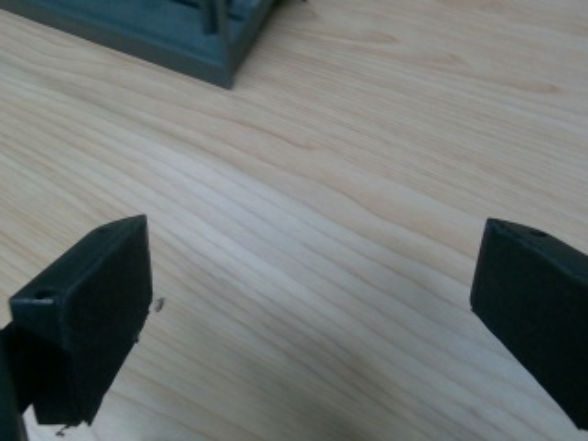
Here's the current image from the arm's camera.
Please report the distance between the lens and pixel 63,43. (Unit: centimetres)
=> ~22.3 centimetres
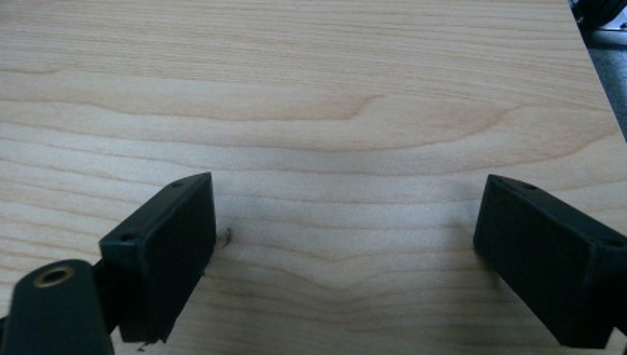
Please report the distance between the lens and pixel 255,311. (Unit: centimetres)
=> ~9.1 centimetres
